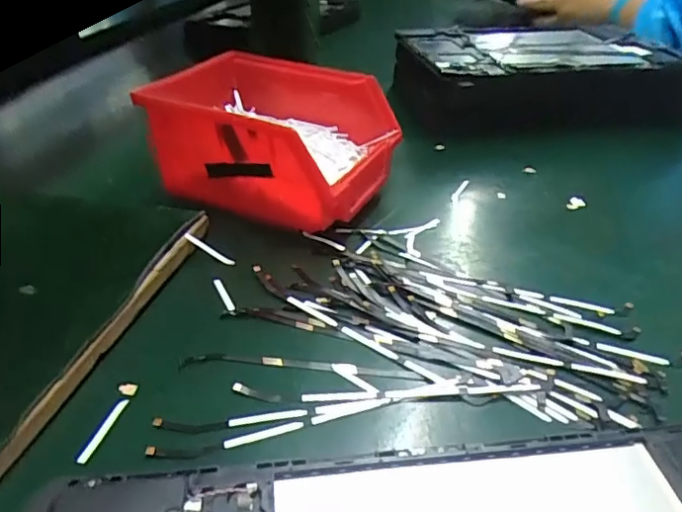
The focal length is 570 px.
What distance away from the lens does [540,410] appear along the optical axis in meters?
0.246

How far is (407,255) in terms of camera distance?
0.339 m

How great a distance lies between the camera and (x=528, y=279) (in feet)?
1.044

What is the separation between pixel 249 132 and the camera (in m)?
0.326

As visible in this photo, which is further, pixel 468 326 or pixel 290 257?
pixel 290 257

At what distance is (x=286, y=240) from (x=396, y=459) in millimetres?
183

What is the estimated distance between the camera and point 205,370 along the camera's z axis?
26.0 cm

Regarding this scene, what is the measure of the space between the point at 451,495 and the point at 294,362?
98 millimetres

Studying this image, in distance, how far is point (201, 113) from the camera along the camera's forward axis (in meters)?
0.333

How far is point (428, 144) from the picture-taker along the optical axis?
0.472m

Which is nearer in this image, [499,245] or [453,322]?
[453,322]

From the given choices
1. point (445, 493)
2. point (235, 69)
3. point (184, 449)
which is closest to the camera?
point (445, 493)

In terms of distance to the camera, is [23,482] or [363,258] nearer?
[23,482]

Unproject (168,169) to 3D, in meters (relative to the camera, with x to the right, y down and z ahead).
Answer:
(-0.113, -0.057, 0.376)

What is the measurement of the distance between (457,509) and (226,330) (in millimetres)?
140

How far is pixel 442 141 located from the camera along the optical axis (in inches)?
18.61

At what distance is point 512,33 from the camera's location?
54.0 cm

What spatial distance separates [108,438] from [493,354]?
6.78 inches

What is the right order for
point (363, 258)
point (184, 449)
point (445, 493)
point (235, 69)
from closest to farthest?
point (445, 493) < point (184, 449) < point (363, 258) < point (235, 69)

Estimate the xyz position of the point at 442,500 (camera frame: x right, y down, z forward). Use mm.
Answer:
(34, 82, 193)

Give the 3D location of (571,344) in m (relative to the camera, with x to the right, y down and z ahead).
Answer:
(0.112, 0.043, 0.279)

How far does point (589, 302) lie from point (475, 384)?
9.2 centimetres

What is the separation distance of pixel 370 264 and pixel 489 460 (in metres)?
0.150
